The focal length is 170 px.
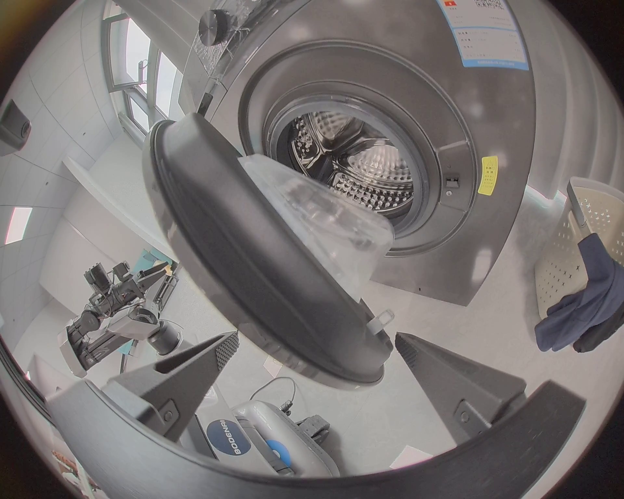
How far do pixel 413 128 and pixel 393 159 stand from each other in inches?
15.35

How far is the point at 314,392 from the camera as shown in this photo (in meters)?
0.510

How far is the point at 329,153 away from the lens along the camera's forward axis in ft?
1.944

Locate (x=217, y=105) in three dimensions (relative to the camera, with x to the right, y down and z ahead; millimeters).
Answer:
(-182, -278, 238)

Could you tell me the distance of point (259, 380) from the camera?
64.4cm

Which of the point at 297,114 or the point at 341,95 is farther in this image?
the point at 297,114

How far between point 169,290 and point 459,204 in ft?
10.430

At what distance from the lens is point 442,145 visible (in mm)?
147

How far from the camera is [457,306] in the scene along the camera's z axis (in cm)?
43.1

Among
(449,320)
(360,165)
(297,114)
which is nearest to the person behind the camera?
(297,114)

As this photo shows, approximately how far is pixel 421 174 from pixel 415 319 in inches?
19.27

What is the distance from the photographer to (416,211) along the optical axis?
0.255 m

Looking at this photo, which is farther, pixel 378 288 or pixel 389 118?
pixel 378 288

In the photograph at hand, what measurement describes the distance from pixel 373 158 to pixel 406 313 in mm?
543

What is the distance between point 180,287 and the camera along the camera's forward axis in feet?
6.504

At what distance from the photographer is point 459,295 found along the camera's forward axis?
0.375m

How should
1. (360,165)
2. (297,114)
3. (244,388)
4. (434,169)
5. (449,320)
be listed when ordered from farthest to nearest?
(244,388), (360,165), (449,320), (297,114), (434,169)

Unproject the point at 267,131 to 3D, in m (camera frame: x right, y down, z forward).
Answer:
(-0.083, -0.218, 0.271)

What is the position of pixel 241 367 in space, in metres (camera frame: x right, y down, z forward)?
(-0.371, 0.621, 0.735)

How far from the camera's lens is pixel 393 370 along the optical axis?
0.435 metres

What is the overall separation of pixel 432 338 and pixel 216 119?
2.698 feet

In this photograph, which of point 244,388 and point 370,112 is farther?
point 244,388

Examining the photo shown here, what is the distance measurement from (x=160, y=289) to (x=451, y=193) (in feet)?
10.609
